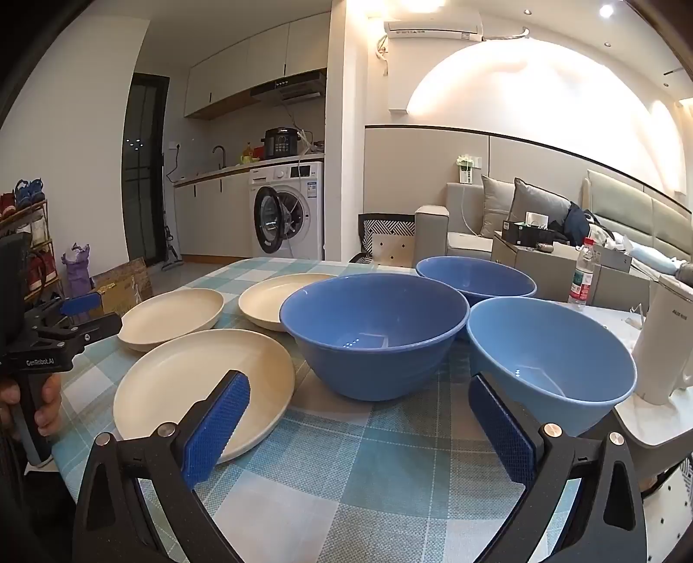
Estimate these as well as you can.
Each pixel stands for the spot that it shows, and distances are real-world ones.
point x=289, y=441 to point x=345, y=279 dist - 18.7cm
point x=388, y=464/point x=352, y=129 farther from lens - point x=352, y=129
farther from camera (point x=345, y=279 vs point x=408, y=97) - point x=408, y=97
point x=352, y=129 / point x=388, y=464 distance - 204.3cm
camera depth of point x=510, y=268 - 35.4cm
sensor-to-point x=289, y=441 distance - 18.8cm
